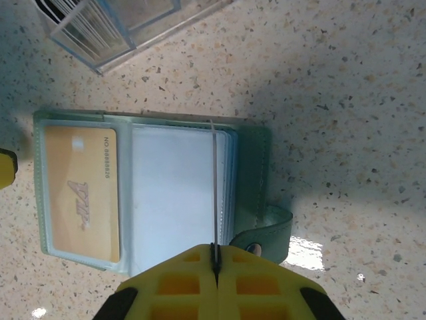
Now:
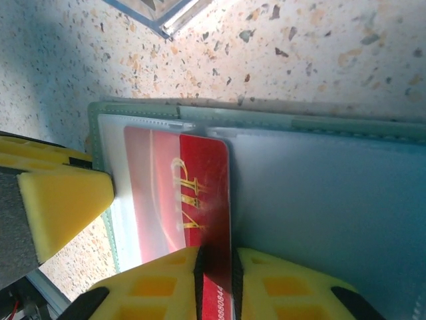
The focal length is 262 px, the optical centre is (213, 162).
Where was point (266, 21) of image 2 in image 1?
[154, 73]
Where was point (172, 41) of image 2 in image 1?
[102, 76]
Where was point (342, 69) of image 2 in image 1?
[187, 98]
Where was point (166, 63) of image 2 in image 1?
[98, 88]
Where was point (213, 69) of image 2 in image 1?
[127, 94]
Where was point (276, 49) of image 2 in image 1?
[159, 86]
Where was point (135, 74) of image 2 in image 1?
[74, 93]
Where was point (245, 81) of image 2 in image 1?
[144, 101]
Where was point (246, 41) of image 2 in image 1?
[145, 81]
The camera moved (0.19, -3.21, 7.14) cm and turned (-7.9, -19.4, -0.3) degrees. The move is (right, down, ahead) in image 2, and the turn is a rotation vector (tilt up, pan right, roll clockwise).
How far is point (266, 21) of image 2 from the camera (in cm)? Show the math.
In image 1: (154, 73)
Lens distortion: small
With the camera's turn undone = (154, 73) rotated by (7.9, 19.4, 0.3) degrees = (244, 32)
Shift in x = 244 - 266 = -22 px
Pixels from centre = 244 - 213 = 31 px
Depth = (focal length * move right - pixels from centre * move ahead) / shift = (262 * 0.19 - 31 * 7.14) / (-22) = (49.78 - 221.34) / (-22) = -171.56 / (-22) = 7.8 cm
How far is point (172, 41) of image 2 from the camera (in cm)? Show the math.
In image 1: (102, 76)
Lens distortion: small
With the camera's turn undone = (102, 76) rotated by (7.9, 19.4, 0.3) degrees = (194, 42)
Shift in x = 194 - 172 = 22 px
Pixels from centre = 194 - 213 = -19 px
Depth = (focal length * move right - pixels from centre * move ahead) / shift = (262 * 0.19 - (-19) * 7.14) / 22 = (49.78 - (-135.66)) / 22 = 185.44 / 22 = 8.4 cm
